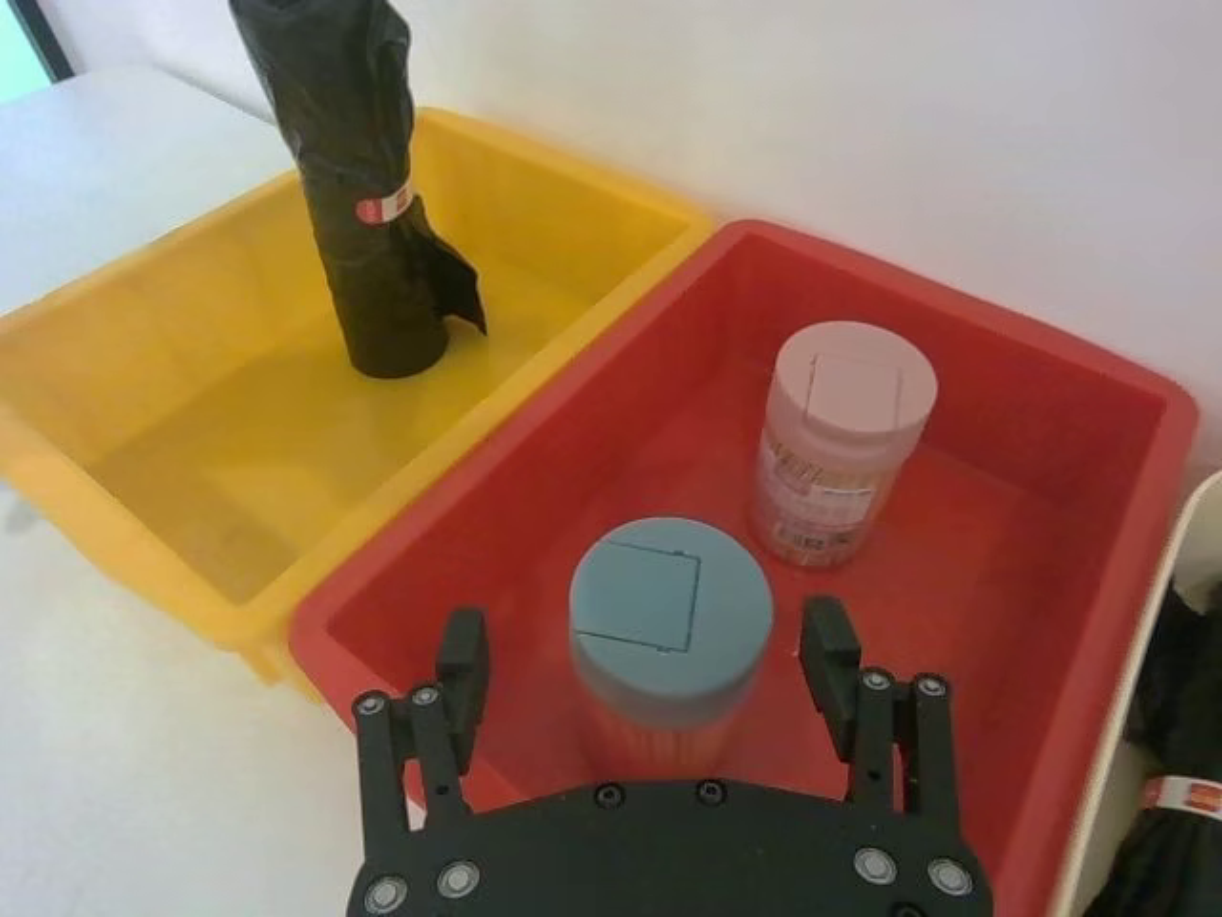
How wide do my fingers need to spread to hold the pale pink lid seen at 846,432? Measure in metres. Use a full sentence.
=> The pale pink lid seen at 846,432 is approximately 0.047 metres in width.
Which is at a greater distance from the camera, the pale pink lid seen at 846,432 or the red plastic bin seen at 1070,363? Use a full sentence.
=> In this photo, of the pale pink lid seen at 846,432 and the red plastic bin seen at 1070,363, the more distant one is the red plastic bin.
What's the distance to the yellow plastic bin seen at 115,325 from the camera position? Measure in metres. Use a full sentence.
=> In camera coordinates, the yellow plastic bin seen at 115,325 has a depth of 0.296 metres.
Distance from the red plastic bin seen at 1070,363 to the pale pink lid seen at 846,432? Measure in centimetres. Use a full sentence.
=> The pale pink lid seen at 846,432 and the red plastic bin seen at 1070,363 sit about 10.1 centimetres from each other.
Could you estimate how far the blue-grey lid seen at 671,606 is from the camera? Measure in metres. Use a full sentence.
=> The blue-grey lid seen at 671,606 sits 0.179 metres from the camera.
